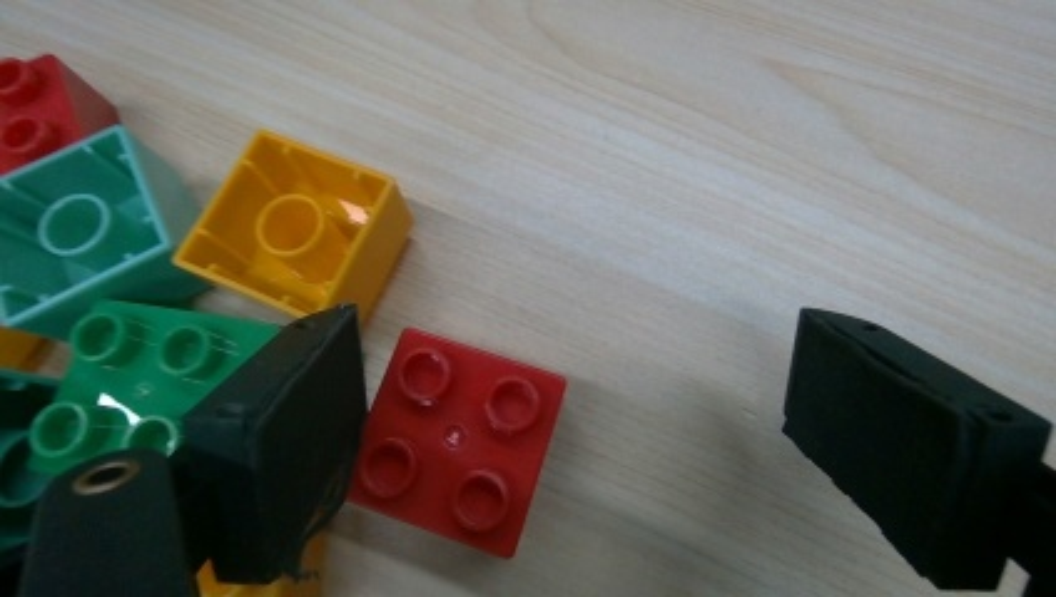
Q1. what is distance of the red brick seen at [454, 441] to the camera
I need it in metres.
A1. 0.095m.

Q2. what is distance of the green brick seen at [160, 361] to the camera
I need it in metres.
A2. 0.093m.

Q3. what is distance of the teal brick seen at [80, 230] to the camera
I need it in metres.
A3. 0.110m.

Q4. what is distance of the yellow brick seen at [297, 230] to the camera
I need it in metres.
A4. 0.109m.

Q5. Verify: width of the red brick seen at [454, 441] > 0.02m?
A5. Yes.

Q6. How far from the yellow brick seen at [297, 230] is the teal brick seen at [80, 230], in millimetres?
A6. 45mm.

